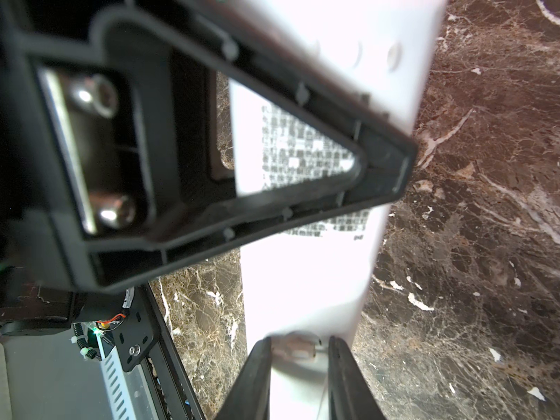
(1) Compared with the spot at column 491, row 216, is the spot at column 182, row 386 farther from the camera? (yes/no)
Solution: yes
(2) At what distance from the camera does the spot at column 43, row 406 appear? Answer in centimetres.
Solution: around 41.2 centimeters
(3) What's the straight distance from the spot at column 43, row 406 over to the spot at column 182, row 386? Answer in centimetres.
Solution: around 31.1 centimeters
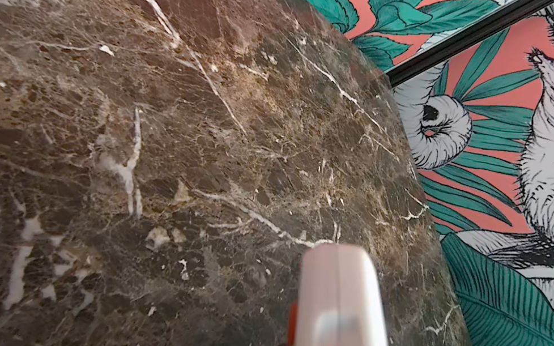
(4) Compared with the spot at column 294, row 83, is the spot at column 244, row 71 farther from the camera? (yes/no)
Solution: no
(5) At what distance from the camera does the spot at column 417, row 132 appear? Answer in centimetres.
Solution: around 85.2 centimeters
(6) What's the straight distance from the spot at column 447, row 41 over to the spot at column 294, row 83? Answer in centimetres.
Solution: around 53.3 centimeters
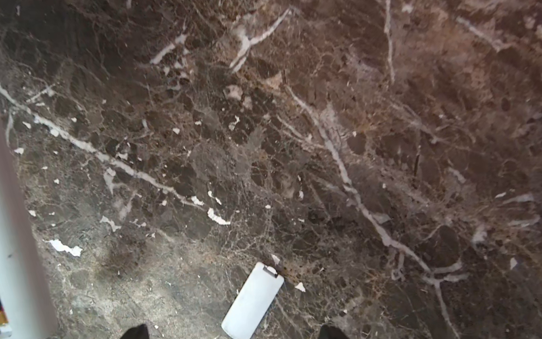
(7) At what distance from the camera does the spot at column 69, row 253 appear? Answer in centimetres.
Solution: around 20.3 centimeters
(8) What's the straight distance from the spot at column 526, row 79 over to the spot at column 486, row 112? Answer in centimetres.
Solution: around 4.1 centimeters
